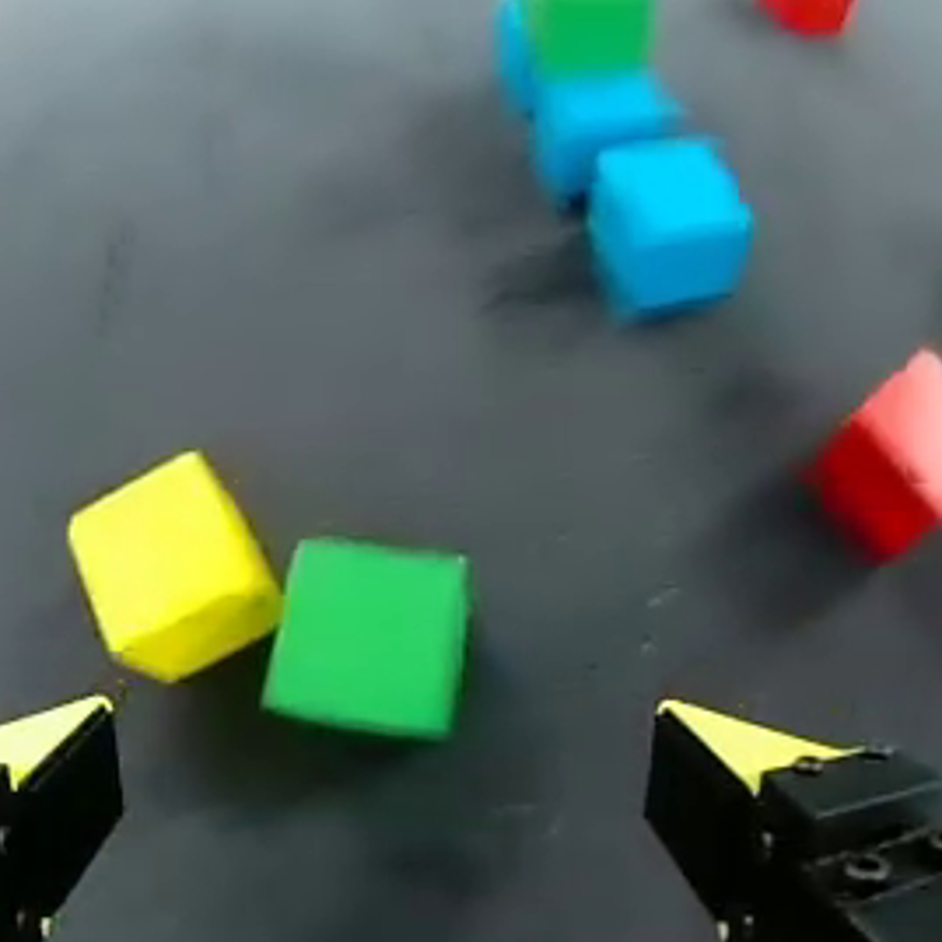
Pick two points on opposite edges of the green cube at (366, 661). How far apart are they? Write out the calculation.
Real size ≈ 3.2 cm
Endpoints: (357, 729), (382, 549)
Apparent size = √((382 − 357)² + (729 − 549)²) = 182 px
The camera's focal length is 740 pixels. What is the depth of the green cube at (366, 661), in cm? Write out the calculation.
Distance from the camera = focal length × real size ÷ apparent size = 740 × 3.2 ÷ 182 = 13.0 cm
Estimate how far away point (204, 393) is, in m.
0.184
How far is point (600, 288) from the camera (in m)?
0.185
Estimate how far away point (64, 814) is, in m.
0.080
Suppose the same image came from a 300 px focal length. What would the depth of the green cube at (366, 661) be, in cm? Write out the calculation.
Distance from the camera = focal length × real size ÷ apparent size = 300 × 3.2 ÷ 182 = 5.3 cm
